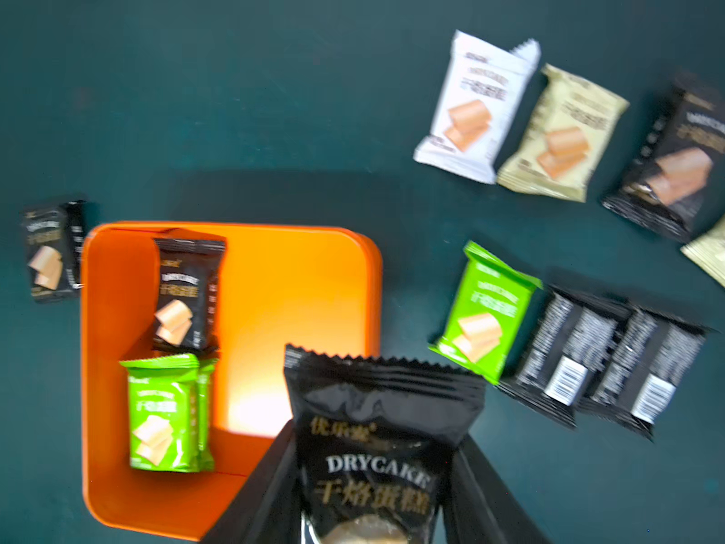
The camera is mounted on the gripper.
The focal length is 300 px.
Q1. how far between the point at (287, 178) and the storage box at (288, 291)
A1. Approximately 0.083 m.

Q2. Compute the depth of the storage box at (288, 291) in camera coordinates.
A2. 0.238 m or so.

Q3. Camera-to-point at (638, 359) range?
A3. It's roughly 0.198 m from the lens.

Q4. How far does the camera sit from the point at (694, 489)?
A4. 0.215 m.

